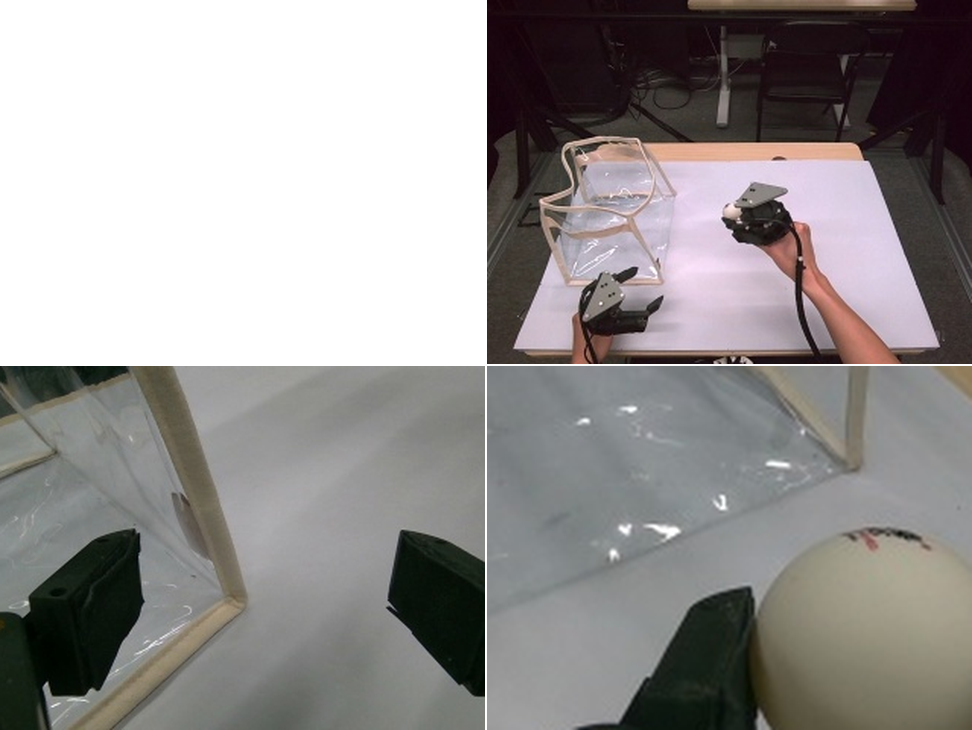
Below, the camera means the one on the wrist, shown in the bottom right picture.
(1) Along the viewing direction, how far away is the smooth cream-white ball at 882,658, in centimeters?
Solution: 6.9 centimeters
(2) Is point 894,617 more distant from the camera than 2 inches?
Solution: yes
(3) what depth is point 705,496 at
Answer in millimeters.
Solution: 337 millimeters
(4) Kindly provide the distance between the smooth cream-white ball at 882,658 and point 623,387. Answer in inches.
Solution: 13.6 inches
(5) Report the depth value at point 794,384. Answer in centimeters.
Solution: 40.1 centimeters
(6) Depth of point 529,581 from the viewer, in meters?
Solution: 0.294 meters
